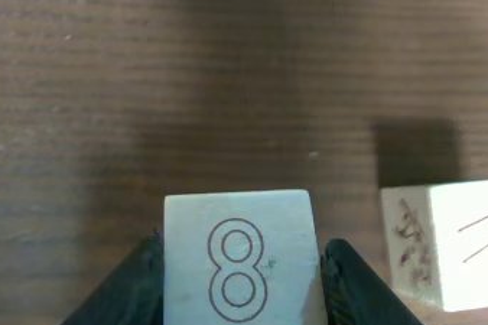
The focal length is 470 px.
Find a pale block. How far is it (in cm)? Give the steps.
Position in the image: (459, 226)
Edges: (457, 183), (473, 308)
Size in pixels = √((473 − 457)² + (308 − 183)²) = 126 px
Physical size ≈ 3.1 cm
Depth = focal length × physical size ÷ size in pixels = 470 × 3.1 ÷ 126 = 11.6 cm
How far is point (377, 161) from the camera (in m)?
0.150
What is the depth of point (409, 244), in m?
0.136
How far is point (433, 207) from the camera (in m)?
0.120
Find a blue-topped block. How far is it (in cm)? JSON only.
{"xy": [244, 291], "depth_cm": 8.8}
